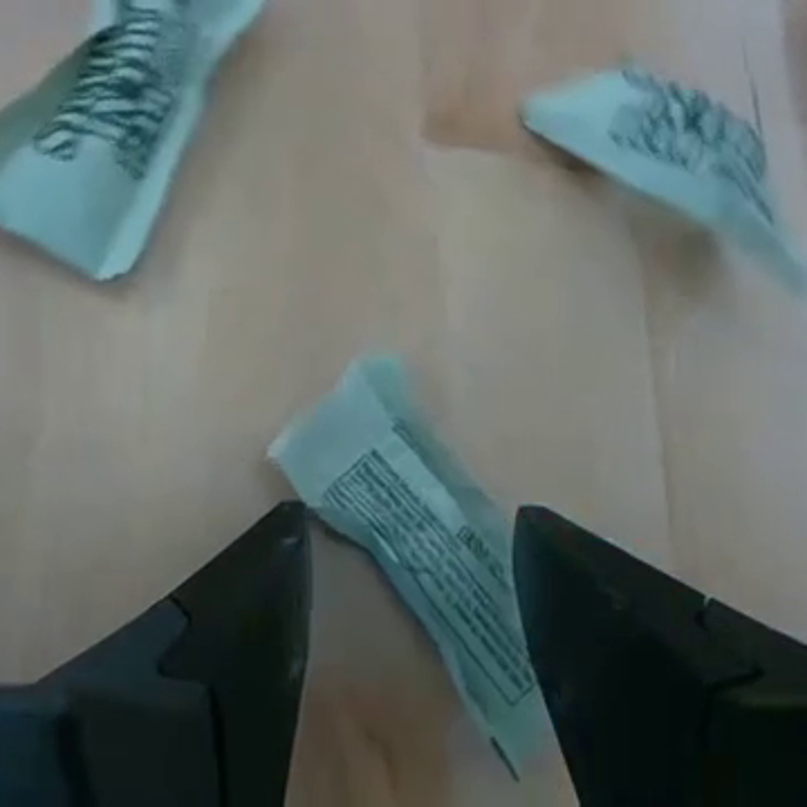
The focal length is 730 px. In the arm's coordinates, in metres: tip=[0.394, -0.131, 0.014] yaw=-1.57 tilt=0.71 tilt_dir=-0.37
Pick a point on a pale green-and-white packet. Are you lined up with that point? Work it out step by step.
Pale green-and-white packet: pixel (61, 171)
Going straight down, the gripper lands at: (409, 540)
Error right in the picture ~ -0.056 m
Error up in the picture ~ 0.051 m
Picture right, in the arm's axes = (cos(yaw), sin(yaw)) = (cos(-1.57), sin(-1.57)) = (0.001, -1.000)
Picture up, in the arm's axes = (-sin(yaw), cos(yaw)) = (1.000, 0.001)
Move = error right * picture right + error up * picture up = -0.056 * (0.001, -1.000) + 0.051 * (1.000, 0.001) = (0.051, 0.056) m
Goal = tip + move = (0.394, -0.131) + (0.051, 0.056) = (0.445, -0.075) m
Distance to move = sqrt(0.051**2 + 0.056**2) = 0.076 m
Lined up (within 0.02 m)? 0.076 >= 0.02, so no
